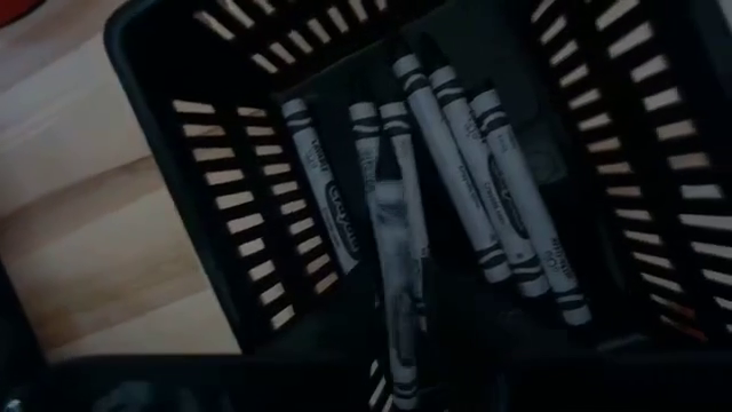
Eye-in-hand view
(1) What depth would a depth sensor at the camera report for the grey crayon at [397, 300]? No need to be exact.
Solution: 12 cm
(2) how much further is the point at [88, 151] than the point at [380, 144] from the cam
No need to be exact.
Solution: 4 cm
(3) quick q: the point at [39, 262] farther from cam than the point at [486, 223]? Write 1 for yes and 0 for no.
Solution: 1
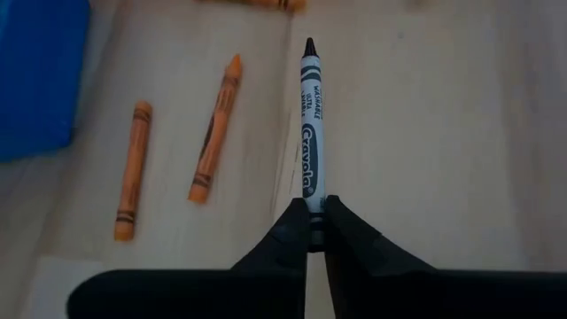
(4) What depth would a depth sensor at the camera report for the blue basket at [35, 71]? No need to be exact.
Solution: 16 cm
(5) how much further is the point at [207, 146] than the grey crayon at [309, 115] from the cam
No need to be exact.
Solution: 5 cm
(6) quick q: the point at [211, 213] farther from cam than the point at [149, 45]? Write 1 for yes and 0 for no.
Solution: 0
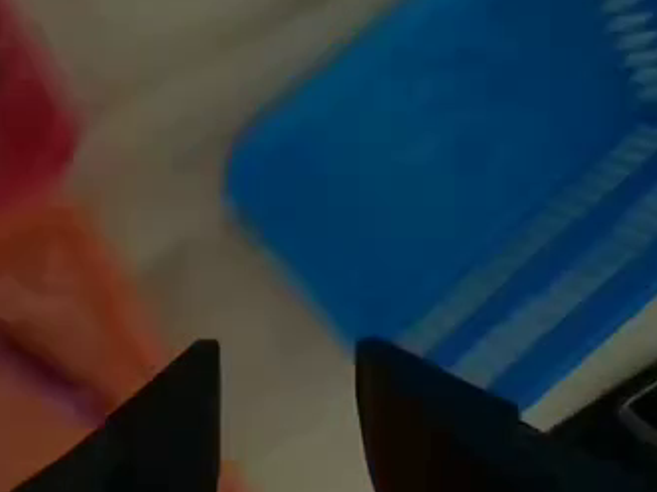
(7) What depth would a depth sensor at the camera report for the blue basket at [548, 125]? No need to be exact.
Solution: 24 cm
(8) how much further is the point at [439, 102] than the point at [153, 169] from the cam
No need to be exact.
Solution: 3 cm
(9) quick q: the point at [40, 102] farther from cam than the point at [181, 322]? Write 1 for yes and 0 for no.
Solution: 0
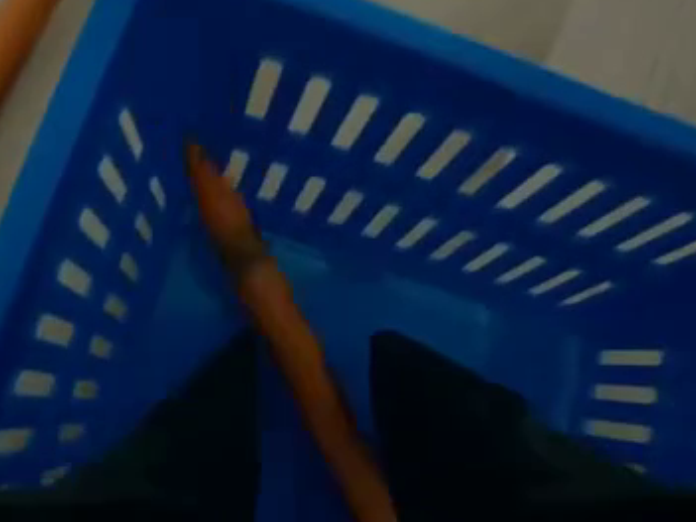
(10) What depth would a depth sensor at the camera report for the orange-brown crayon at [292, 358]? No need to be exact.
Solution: 11 cm
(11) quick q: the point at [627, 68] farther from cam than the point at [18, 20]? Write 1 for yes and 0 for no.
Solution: 1
